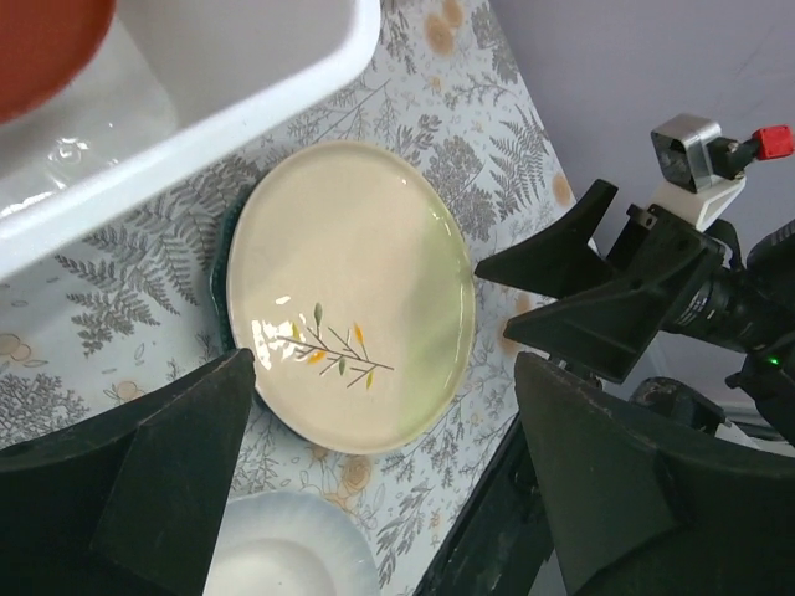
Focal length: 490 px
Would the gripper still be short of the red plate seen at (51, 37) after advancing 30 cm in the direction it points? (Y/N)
N
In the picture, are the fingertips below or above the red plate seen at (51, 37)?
below
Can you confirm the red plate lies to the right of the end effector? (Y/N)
N
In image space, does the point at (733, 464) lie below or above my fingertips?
below
